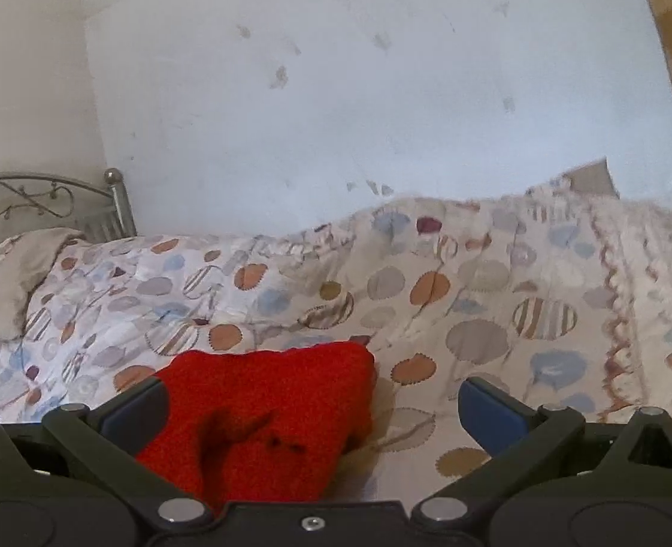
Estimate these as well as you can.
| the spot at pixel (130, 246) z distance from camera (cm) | 97.9 |
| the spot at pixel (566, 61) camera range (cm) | 121.8 |
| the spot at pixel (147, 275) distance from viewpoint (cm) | 86.1 |
